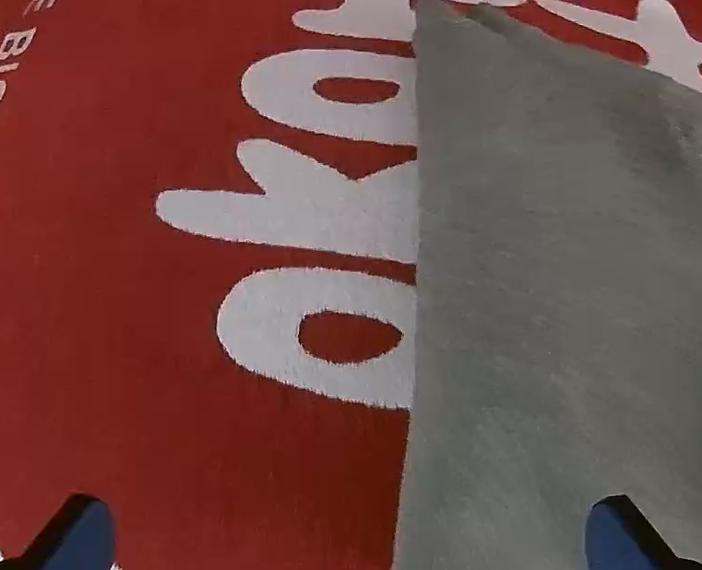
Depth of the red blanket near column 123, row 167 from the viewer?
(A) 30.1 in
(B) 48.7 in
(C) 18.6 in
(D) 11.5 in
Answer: D
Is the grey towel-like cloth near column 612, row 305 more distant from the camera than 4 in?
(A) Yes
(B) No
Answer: A
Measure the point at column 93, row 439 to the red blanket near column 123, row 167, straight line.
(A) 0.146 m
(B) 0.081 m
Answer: A
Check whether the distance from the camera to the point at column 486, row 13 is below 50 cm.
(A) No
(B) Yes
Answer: B
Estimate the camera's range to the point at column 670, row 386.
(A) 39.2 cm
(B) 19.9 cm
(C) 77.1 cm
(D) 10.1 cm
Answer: B
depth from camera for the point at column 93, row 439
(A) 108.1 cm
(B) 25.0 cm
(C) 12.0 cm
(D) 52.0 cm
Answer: B
